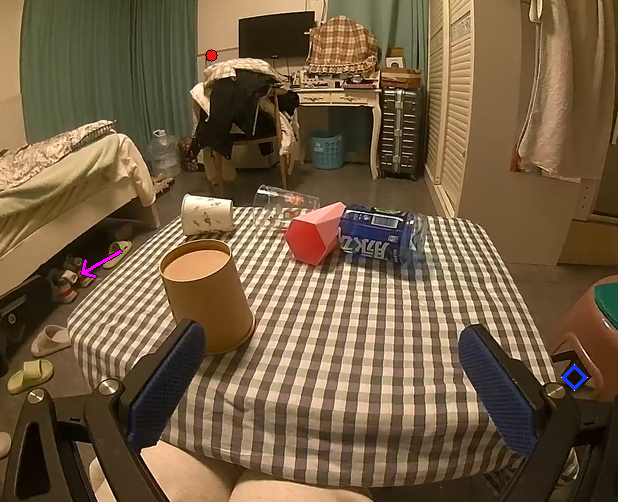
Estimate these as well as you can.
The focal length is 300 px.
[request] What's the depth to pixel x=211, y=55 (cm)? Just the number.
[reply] 251.6
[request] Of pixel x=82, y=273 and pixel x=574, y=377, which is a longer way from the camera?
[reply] pixel x=82, y=273
